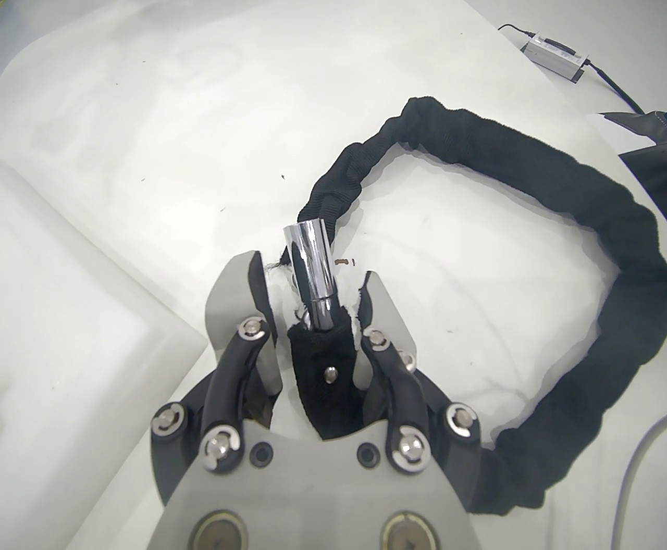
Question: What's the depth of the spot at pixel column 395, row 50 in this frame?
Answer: approx. 0.207 metres

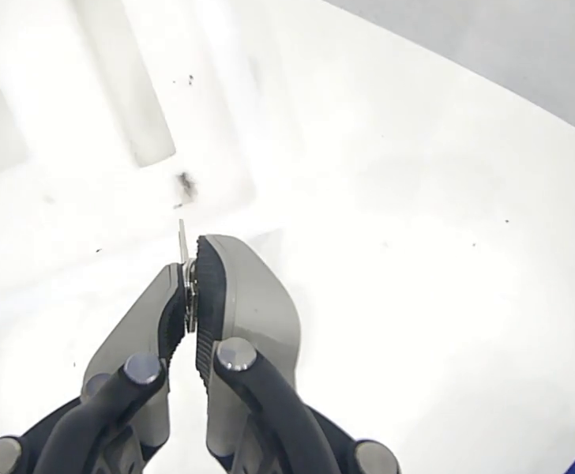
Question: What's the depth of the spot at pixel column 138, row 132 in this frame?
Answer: approx. 0.184 metres

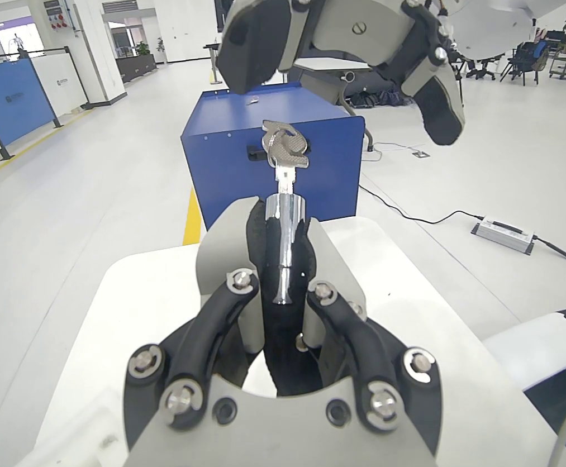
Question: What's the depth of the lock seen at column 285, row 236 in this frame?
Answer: approx. 0.115 metres

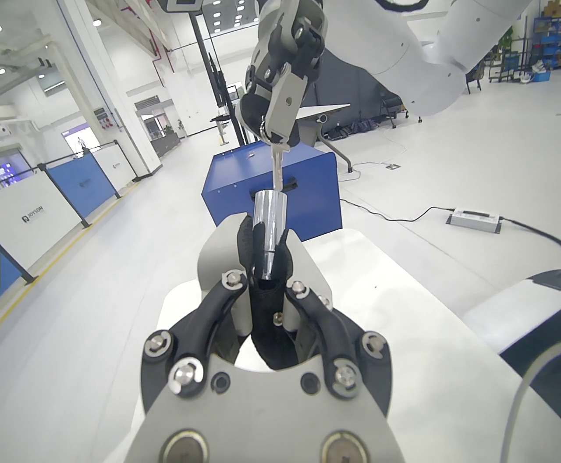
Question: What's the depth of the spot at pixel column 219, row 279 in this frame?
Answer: approx. 0.095 metres

